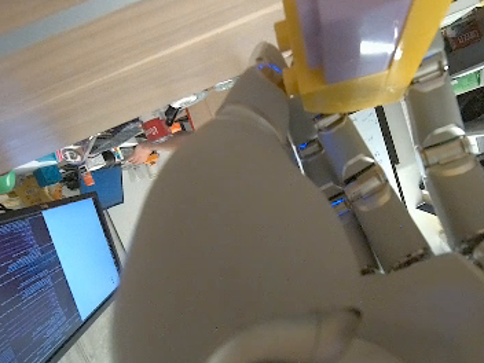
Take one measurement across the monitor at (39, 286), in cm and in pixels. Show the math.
Real span ~ 36.4 cm
Edges: (8, 214), (67, 349)
Span in the image = sqrt((67 - 8)**2 + (349 - 214)**2) = 147 px
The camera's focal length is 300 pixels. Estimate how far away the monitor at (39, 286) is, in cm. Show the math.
Distance = focal length * real span / span in the image = 300 * 36.4 / 147 = 74.3 cm
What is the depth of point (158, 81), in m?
0.341
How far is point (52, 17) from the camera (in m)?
0.177
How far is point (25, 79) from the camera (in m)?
0.227
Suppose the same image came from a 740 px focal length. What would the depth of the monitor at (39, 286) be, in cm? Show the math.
Distance = focal length * real span / span in the image = 740 * 36.4 / 147 = 183.2 cm
